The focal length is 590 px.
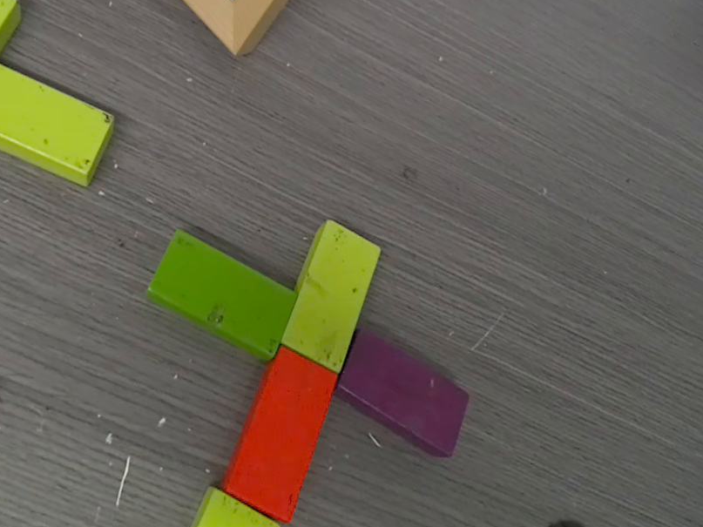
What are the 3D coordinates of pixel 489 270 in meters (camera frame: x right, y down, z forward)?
(0.068, 0.002, 0.314)

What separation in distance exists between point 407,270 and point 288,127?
8.9 centimetres

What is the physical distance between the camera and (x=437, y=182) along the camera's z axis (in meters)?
0.317

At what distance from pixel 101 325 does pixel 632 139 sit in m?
0.327

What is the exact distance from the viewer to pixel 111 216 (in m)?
0.245

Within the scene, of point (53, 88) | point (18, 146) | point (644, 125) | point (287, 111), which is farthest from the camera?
point (644, 125)

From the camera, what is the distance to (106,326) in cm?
23.4

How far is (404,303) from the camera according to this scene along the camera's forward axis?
0.950ft

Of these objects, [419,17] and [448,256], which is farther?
[419,17]

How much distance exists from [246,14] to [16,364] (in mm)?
173

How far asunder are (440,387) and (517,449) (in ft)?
0.169

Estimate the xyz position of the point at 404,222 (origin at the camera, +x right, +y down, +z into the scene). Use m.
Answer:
(0.024, -0.020, 0.301)

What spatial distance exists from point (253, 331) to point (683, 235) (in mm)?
274

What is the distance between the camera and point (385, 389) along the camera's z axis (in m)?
0.262

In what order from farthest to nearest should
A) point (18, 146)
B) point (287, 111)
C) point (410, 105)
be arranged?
1. point (410, 105)
2. point (287, 111)
3. point (18, 146)

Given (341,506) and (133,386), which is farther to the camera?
(341,506)

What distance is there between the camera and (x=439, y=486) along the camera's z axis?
0.273 meters

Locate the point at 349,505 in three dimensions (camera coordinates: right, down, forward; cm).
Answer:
(-0.3, 9.4, 25.5)

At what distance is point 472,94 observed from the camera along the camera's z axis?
0.344 m

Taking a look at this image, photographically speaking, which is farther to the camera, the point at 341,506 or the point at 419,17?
the point at 419,17

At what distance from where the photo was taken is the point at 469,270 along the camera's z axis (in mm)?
309

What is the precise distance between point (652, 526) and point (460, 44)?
0.253m

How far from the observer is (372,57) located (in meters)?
0.322
